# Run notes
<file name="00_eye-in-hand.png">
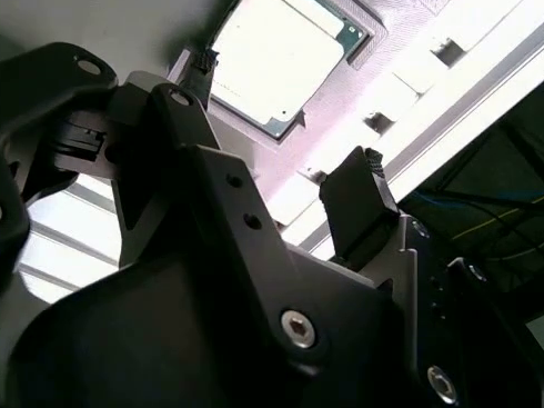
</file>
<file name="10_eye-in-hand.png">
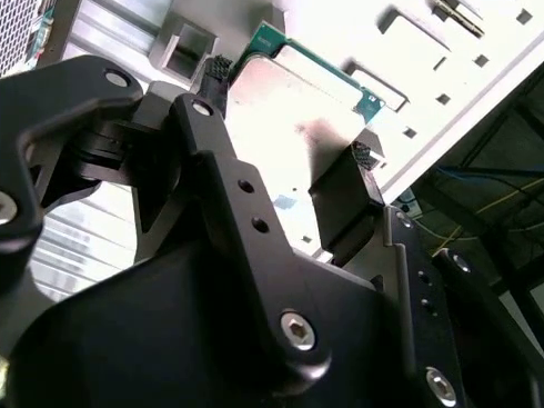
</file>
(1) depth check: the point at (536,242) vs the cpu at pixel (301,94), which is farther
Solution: point at (536,242)
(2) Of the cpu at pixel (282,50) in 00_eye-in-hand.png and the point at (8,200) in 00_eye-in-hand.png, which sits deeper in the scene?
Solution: cpu at pixel (282,50) in 00_eye-in-hand.png
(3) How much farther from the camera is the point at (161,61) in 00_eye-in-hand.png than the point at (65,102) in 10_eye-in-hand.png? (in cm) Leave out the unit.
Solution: 9.1
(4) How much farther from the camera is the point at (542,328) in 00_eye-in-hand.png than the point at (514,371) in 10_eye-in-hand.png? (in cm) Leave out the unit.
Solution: 103.1
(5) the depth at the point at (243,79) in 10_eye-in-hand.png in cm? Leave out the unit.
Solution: 14.0
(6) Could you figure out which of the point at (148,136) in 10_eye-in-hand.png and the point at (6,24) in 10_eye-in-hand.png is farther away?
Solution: point at (6,24) in 10_eye-in-hand.png
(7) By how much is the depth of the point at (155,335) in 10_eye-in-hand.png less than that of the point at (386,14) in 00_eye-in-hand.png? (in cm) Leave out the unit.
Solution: 10.7
